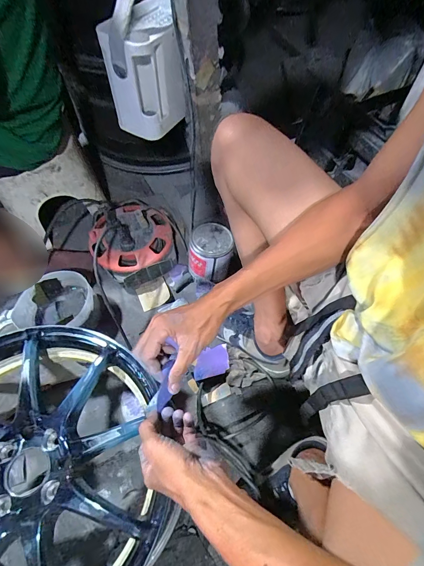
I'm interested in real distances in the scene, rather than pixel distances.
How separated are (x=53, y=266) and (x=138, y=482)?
0.512m

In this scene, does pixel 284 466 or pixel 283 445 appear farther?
pixel 283 445

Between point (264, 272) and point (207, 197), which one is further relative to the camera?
point (207, 197)

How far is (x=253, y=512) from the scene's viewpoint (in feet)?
0.880

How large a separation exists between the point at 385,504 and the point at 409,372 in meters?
0.157

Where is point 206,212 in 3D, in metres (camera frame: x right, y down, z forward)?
(-0.010, -0.177, 0.800)

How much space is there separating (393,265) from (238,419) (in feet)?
1.447

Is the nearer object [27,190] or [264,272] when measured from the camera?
[264,272]

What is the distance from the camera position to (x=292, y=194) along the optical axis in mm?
464

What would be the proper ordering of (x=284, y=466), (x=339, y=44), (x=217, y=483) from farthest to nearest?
(x=339, y=44) > (x=284, y=466) > (x=217, y=483)

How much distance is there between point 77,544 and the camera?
0.514m

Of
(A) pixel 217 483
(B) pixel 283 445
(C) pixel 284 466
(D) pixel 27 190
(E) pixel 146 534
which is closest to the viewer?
(A) pixel 217 483

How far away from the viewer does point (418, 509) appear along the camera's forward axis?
0.265 meters

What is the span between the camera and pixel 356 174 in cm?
66.1

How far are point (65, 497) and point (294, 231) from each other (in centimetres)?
46.9

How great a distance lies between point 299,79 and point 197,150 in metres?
0.719

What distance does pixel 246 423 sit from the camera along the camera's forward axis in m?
0.607

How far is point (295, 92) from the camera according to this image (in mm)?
1165

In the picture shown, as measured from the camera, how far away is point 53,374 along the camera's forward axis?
61.7cm

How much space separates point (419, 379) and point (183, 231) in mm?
744

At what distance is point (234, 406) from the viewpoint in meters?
0.631

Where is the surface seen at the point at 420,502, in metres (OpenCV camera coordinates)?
(0.203, 0.213, 0.269)

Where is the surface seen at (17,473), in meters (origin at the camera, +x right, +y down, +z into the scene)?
(-0.365, 0.361, 0.571)
